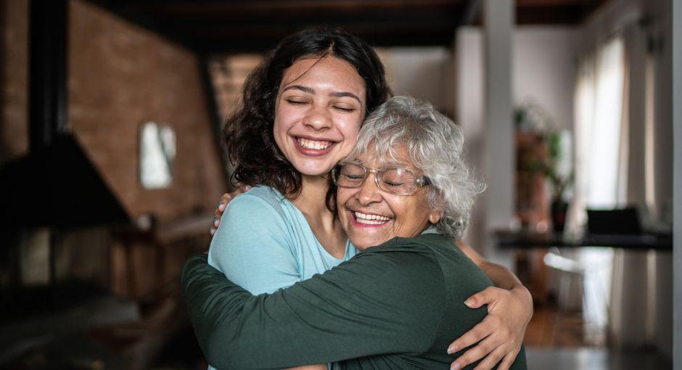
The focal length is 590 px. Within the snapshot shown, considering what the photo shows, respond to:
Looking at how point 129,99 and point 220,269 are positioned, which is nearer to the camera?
point 220,269

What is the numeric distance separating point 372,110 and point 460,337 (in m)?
0.66

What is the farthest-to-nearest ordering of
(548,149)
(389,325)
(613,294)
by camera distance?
(548,149) → (613,294) → (389,325)

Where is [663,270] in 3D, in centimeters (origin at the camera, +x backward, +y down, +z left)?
(-421, 60, -229)

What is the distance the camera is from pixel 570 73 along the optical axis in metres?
6.84

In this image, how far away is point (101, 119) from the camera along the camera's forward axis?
19.1 ft

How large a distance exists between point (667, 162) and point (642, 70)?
2.89ft

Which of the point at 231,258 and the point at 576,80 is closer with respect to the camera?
the point at 231,258

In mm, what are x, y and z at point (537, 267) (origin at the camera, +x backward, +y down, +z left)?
(-6332, 877, -2091)

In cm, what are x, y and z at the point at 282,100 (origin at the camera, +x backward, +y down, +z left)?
(-146, -21, 14)

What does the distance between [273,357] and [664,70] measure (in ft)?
13.6

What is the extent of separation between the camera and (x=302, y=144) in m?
1.45

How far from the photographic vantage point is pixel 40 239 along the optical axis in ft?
15.3

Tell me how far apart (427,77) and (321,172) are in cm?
770

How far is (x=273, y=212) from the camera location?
1.28 metres

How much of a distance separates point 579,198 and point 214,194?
5.55 m

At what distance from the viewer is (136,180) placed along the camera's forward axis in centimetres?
655

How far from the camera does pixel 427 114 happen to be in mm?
1420

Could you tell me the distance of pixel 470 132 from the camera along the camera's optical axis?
22.8 feet

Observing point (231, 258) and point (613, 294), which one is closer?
point (231, 258)

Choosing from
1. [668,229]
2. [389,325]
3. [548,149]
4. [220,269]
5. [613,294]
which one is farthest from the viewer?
[548,149]

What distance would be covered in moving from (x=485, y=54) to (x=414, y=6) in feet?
6.78

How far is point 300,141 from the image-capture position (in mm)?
1449
